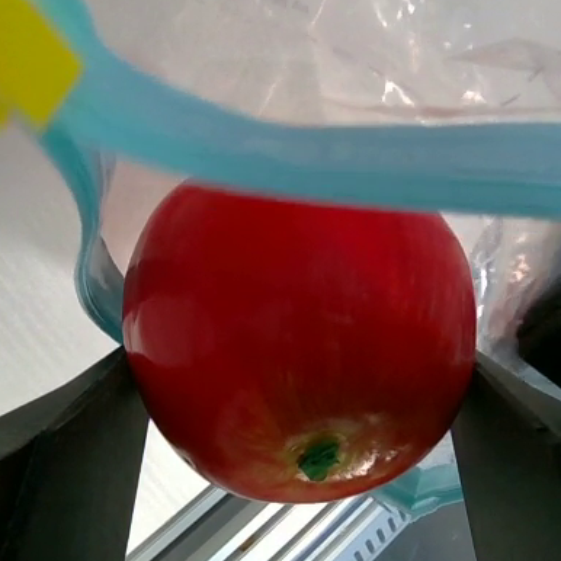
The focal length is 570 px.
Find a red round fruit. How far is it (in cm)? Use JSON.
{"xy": [298, 335], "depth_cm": 9.6}
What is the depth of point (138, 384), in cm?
11.7
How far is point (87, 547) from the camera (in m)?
0.10
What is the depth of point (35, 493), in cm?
7.8
